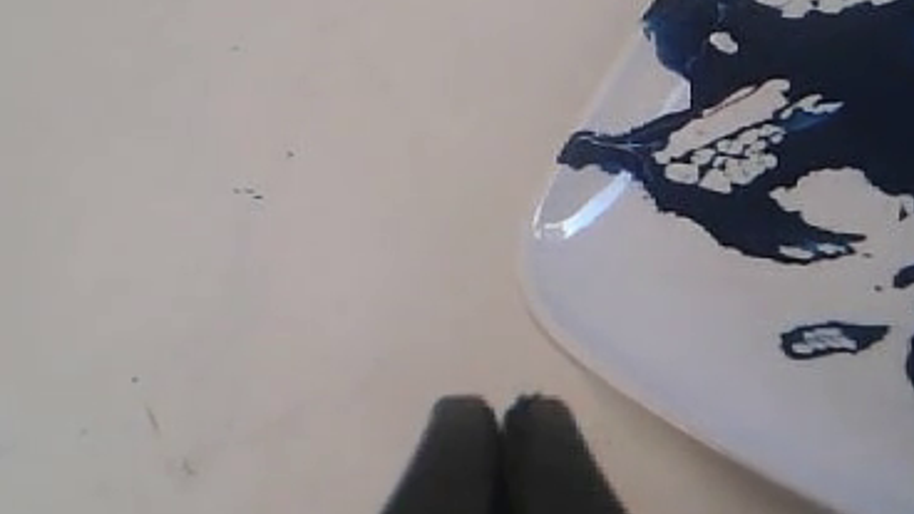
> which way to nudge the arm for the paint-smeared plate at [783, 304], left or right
right
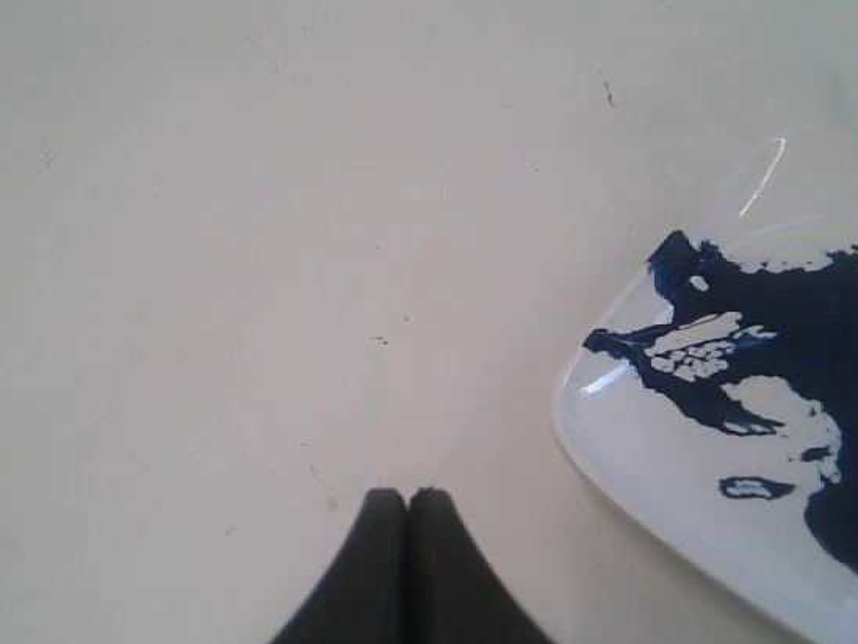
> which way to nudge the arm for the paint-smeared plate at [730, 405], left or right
right
